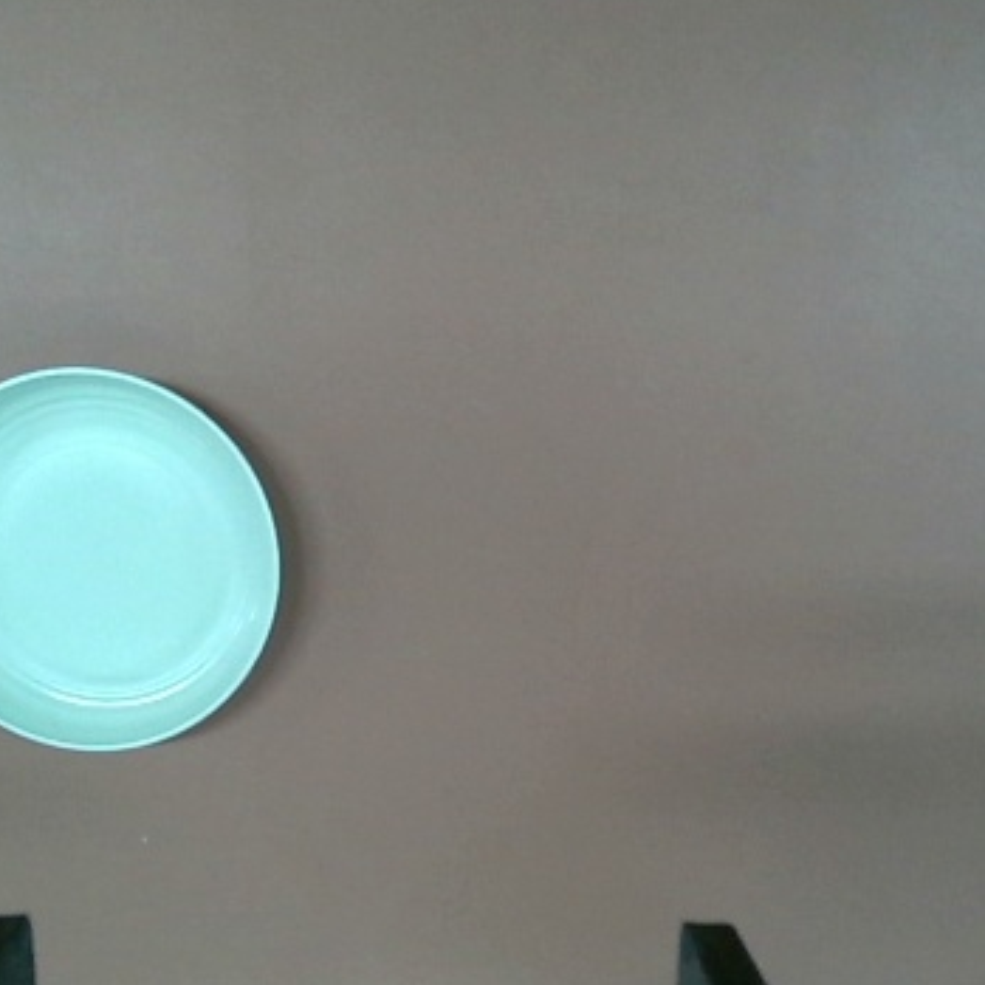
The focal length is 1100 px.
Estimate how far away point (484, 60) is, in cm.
53.2
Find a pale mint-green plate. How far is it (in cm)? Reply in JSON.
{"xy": [83, 532], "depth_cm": 57.2}
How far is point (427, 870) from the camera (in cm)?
60.4
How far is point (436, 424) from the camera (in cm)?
56.3
